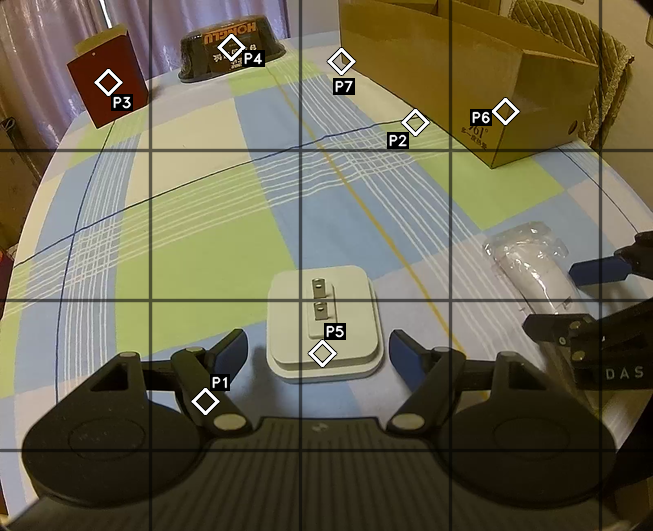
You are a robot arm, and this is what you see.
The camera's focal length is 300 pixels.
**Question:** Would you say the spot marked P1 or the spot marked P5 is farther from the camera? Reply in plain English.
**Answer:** The spot marked P5 is further.

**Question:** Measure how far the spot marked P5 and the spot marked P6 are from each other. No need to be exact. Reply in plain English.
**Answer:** I'd say 0.25 metres.

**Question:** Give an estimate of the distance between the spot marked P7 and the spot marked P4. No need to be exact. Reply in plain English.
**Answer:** Looks like 0.20 metres.

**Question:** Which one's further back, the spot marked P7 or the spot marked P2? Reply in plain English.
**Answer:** My answer is the spot marked P7.

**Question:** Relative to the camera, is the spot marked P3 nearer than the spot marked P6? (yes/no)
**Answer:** no

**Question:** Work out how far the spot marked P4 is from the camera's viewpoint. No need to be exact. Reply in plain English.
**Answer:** 0.42 metres or so.

